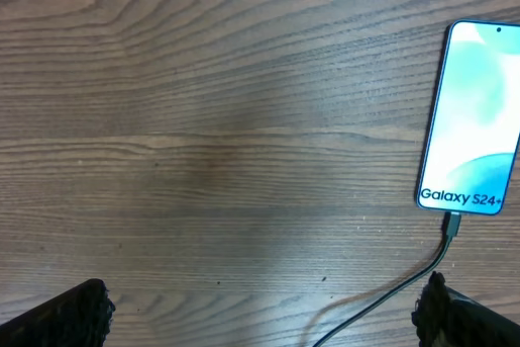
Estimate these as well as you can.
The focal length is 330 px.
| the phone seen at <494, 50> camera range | 263 millimetres |
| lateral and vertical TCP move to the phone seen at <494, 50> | right by 182 millimetres, up by 53 millimetres |
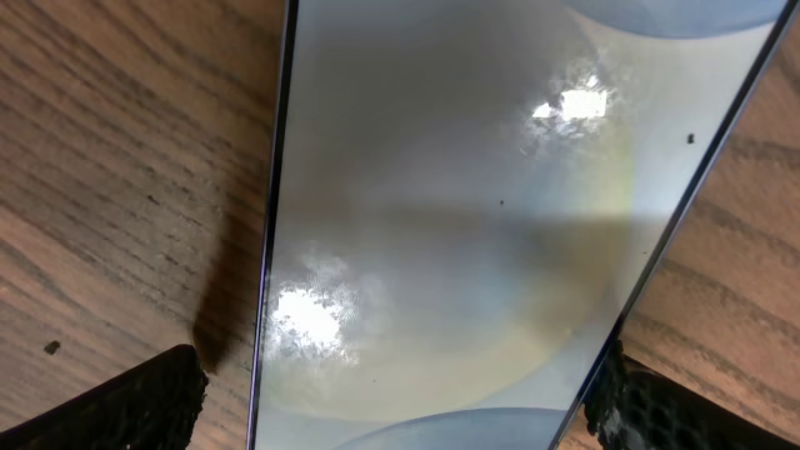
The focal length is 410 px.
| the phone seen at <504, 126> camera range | 76 millimetres |
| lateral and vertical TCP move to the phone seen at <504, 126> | right by 20 millimetres, up by 55 millimetres |
